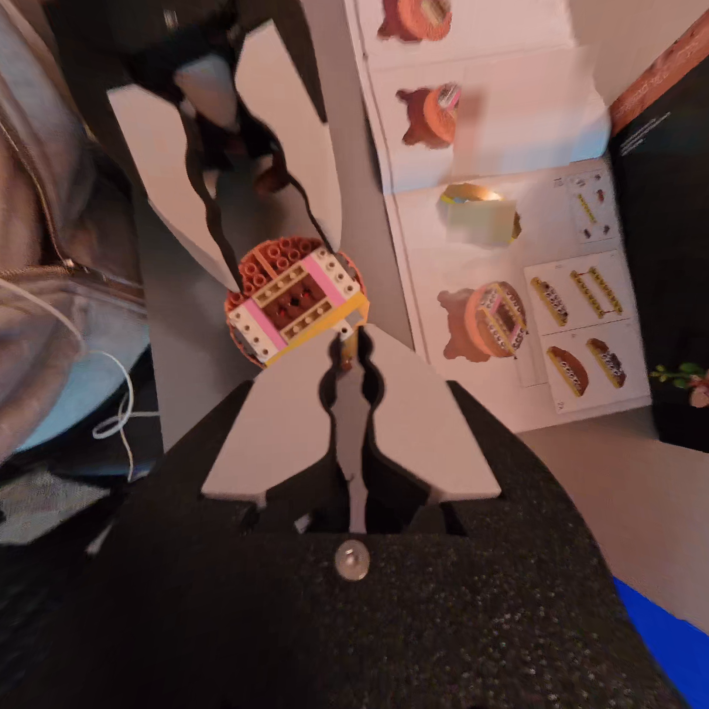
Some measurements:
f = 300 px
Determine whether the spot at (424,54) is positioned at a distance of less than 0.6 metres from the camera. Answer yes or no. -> yes
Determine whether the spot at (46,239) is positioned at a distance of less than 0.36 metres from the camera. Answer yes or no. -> yes
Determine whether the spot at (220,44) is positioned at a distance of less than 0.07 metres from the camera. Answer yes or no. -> no
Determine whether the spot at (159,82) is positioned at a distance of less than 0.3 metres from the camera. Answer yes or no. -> yes
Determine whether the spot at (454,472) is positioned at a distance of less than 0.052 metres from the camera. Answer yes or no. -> no
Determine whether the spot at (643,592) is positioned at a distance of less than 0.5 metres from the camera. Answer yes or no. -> yes
